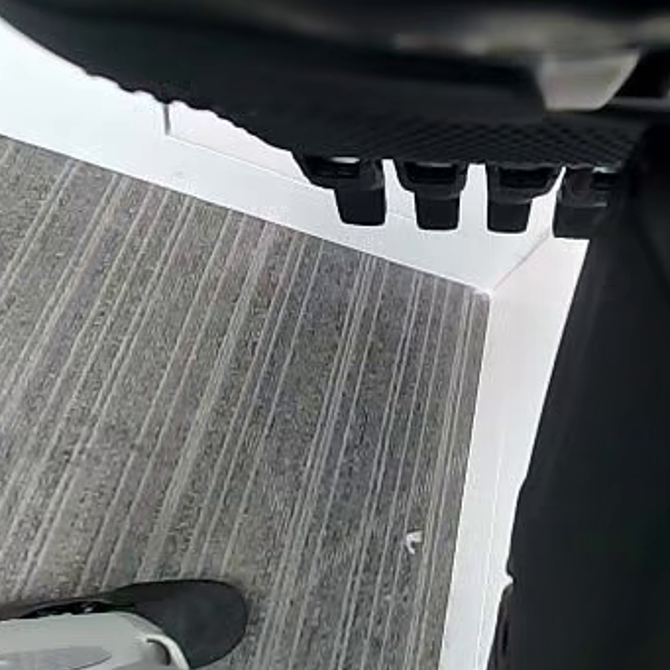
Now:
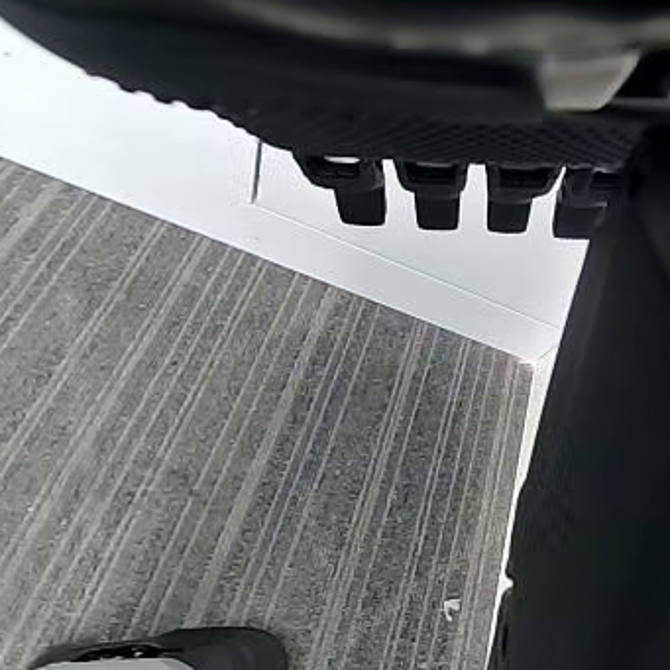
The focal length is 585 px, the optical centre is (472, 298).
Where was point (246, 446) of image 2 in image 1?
[189, 396]
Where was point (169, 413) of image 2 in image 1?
[102, 366]
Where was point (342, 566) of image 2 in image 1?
[300, 509]
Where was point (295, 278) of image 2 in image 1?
[228, 215]
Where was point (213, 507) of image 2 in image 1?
[158, 460]
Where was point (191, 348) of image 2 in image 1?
[119, 297]
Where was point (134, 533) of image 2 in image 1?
[75, 491]
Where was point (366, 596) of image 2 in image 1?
[326, 536]
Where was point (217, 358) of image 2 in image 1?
[148, 306]
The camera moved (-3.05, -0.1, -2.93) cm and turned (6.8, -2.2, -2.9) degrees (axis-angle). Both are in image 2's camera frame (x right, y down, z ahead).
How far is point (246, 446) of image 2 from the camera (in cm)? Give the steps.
Match in image 1: (189, 396)
Lens distortion: small
Corrected for the turn = (189, 396) rotated by (-6.8, 2.2, 2.9) degrees = (203, 452)
Parallax in x = 203 - 246 = -43 px
Pixels from centre = 203 - 472 = -269 px
Depth = (focal length * move right - pixels from centre * move ahead) / parallax = (585 * (-3.05) - (-269) * (-2.93)) / (-43) = (-1784.25 - 788.17) / (-43) = -2572.42 / (-43) = 59.8 cm
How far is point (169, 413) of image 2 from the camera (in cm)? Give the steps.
Match in image 1: (102, 366)
Lens distortion: small
Corrected for the turn = (102, 366) rotated by (-6.8, 2.2, 2.9) degrees = (121, 417)
Parallax in x = 121 - 169 = -48 px
Pixels from centre = 121 - 472 = -351 px
Depth = (focal length * move right - pixels from centre * move ahead) / parallax = (585 * (-3.05) - (-351) * (-2.93)) / (-48) = (-1784.25 - 1028.43) / (-48) = -2812.68 / (-48) = 58.6 cm
